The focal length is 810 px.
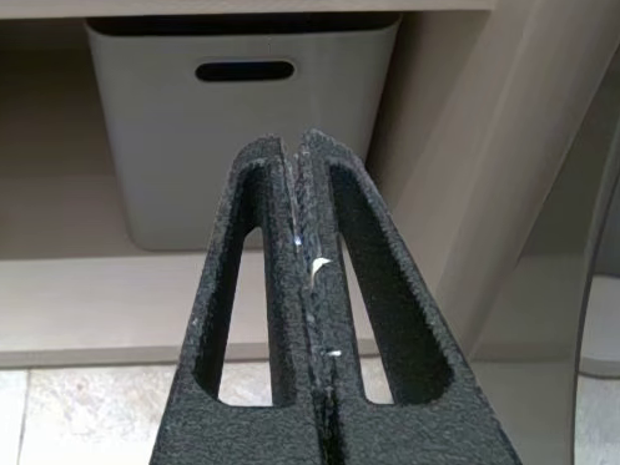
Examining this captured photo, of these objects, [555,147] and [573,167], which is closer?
[573,167]

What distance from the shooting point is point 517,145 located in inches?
21.19

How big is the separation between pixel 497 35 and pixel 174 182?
0.349m

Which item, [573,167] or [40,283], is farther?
[40,283]

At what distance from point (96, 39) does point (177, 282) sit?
0.299 meters

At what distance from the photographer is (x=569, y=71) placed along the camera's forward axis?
49.0 centimetres

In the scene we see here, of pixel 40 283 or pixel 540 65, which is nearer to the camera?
pixel 540 65

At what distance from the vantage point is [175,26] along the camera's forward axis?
606 mm

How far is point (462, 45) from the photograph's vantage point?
1.875ft

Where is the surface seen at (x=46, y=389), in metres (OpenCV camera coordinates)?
(-0.254, 0.150, 0.768)

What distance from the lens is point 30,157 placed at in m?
0.890

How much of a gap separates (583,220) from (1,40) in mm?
800

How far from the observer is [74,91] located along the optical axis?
95.7 centimetres

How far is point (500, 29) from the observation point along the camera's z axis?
50.2cm

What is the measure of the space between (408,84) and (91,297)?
372 mm

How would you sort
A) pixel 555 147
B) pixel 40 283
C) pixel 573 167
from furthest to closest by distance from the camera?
pixel 40 283 → pixel 555 147 → pixel 573 167

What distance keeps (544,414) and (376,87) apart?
0.320 meters

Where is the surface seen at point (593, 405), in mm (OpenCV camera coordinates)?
(131, 80, 399)

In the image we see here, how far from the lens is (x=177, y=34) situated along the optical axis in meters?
0.606

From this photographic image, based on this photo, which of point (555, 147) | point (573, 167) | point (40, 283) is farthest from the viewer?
point (40, 283)

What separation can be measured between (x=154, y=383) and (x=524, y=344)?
413mm

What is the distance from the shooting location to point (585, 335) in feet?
1.334

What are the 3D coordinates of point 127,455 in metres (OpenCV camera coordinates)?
(-0.167, 0.203, 0.740)
